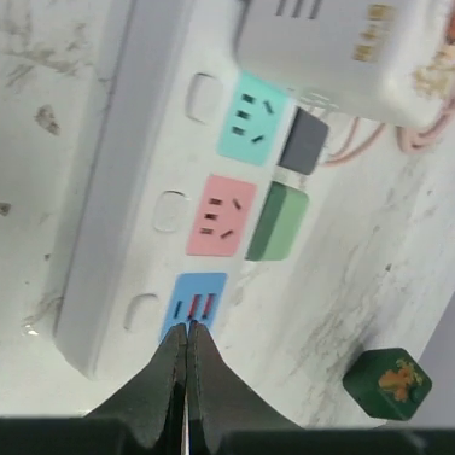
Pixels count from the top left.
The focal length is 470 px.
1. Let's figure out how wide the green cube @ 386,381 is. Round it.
7cm
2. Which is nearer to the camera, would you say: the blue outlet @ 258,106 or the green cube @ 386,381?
the blue outlet
